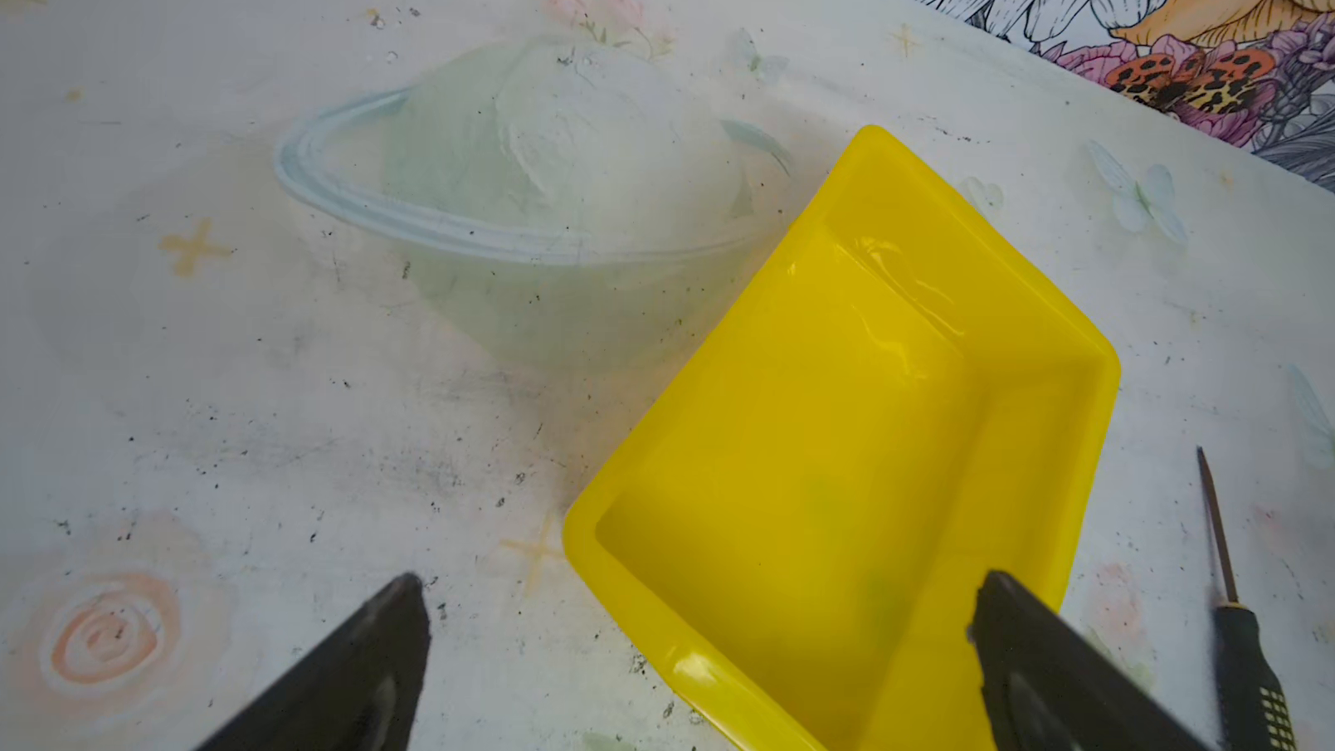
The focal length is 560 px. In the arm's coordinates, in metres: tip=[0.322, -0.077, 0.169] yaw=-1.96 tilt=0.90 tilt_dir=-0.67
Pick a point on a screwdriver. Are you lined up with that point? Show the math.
Screwdriver: at (1245, 675)
Spot straight below the gripper: (613, 578)
Offset right in the picture ≈ 0.375 m
Offset up in the picture ≈ -0.058 m
Picture right, in the arm's axes = (cos(yaw), sin(yaw)) = (cos(-1.96), sin(-1.96)) = (-0.379, -0.925)
Picture up, in the arm's axes = (-sin(yaw), cos(yaw)) = (0.925, -0.379)
Move = offset right × picture right + offset up × picture up = 0.375 × (-0.379, -0.925) + (-0.058) × (0.925, -0.379) = (-0.196, -0.325) m
New position = tip + move = (0.322, -0.077) + (-0.196, -0.325) = (0.126, -0.402) m
Distance to move = √((-0.196)² + (-0.325)²) = 0.380 m
Lined up (within 0.02 m)? 0.380 ≥ 0.02, so no
